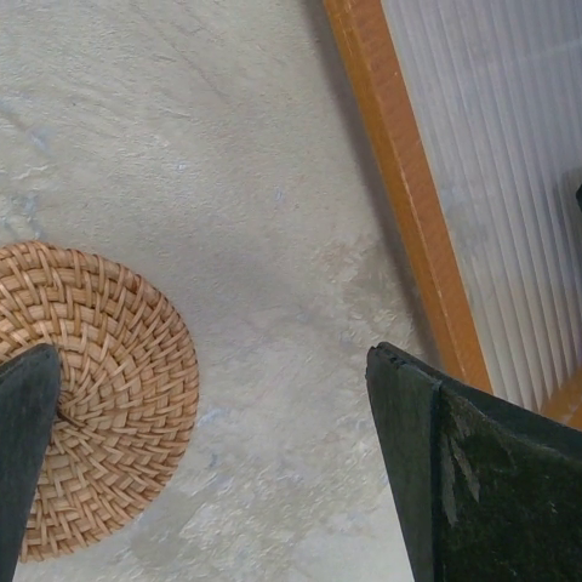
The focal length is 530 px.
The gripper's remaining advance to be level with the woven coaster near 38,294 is 0.012 meters.
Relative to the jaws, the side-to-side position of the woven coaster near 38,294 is 0.049 meters to the left.
